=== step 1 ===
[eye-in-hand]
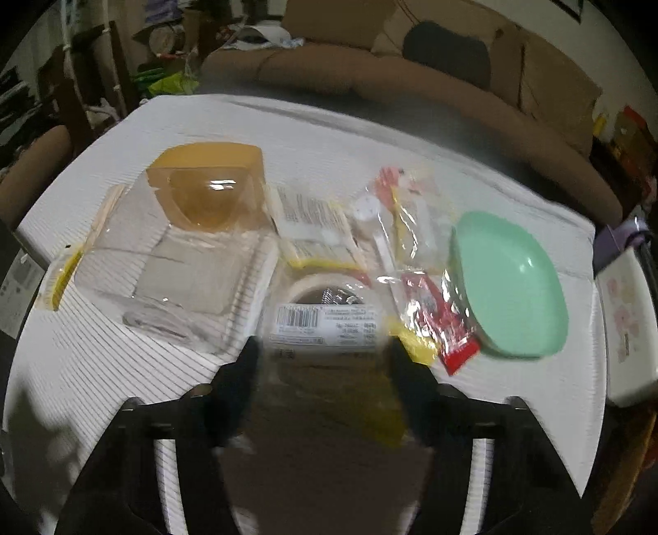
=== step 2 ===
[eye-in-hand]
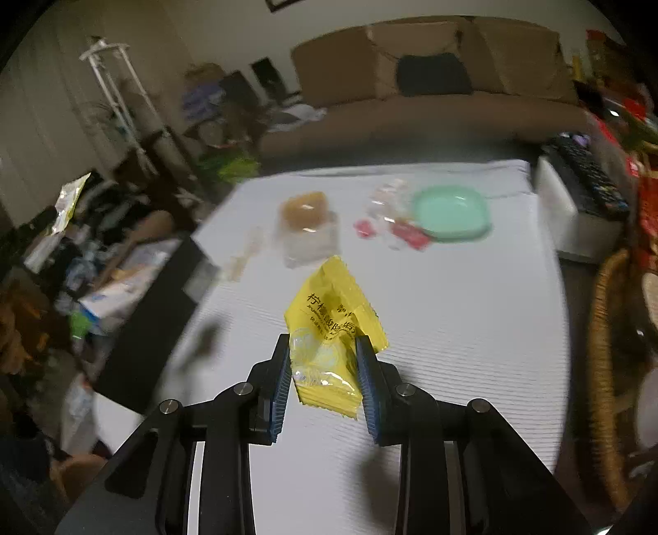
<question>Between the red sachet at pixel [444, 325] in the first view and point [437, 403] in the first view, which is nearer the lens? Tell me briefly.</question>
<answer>Should be point [437, 403] in the first view.</answer>
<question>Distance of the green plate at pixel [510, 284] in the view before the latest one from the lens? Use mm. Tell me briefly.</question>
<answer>Looks like 176 millimeters.</answer>
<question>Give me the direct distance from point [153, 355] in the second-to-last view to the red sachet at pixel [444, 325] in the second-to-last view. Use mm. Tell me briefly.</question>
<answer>Best guess: 192 millimeters.</answer>
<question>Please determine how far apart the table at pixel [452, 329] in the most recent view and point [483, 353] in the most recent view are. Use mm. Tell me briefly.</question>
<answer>approx 48 millimeters</answer>
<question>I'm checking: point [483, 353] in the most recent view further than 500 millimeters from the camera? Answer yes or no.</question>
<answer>No.</answer>
